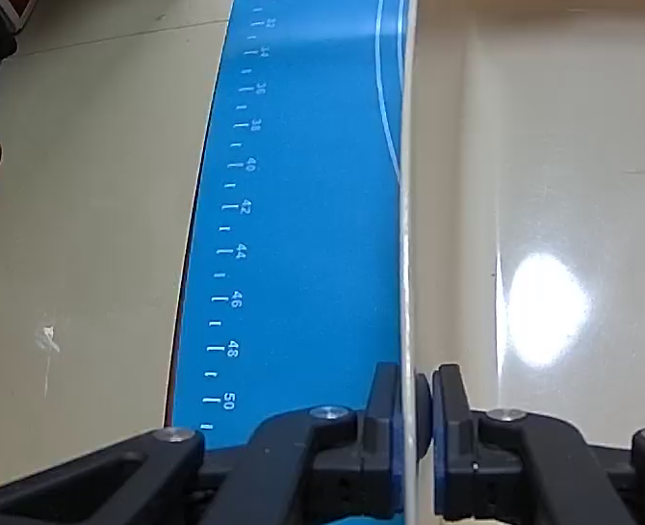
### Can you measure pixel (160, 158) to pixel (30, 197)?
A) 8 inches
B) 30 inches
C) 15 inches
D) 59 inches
A

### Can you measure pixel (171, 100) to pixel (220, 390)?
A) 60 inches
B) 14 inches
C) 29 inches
C

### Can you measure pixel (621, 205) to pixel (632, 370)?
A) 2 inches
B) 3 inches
B

